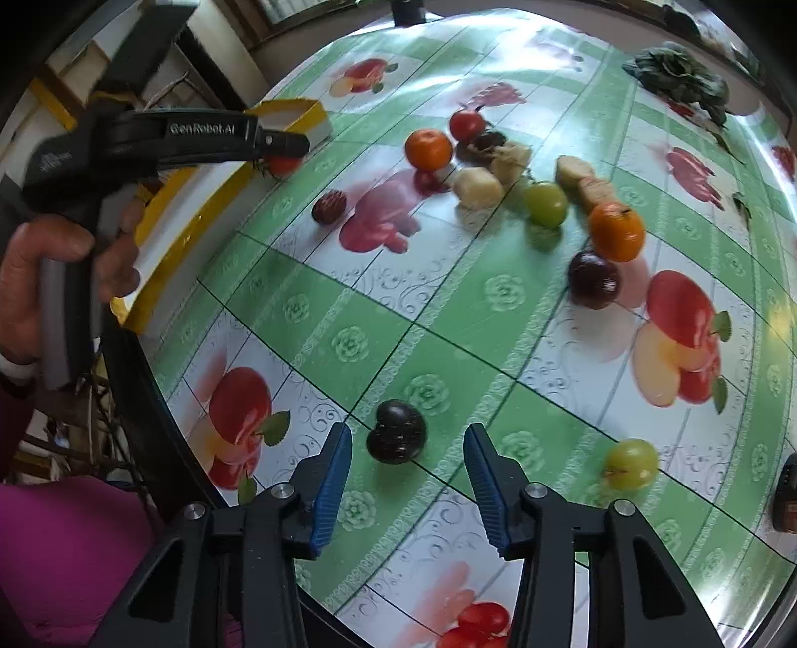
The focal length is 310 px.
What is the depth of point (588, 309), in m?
0.141
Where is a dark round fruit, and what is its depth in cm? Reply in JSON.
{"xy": [593, 277], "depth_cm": 12.6}
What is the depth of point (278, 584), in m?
0.045
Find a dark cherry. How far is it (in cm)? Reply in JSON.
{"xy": [397, 439], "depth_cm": 12.6}
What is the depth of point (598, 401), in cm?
12.5
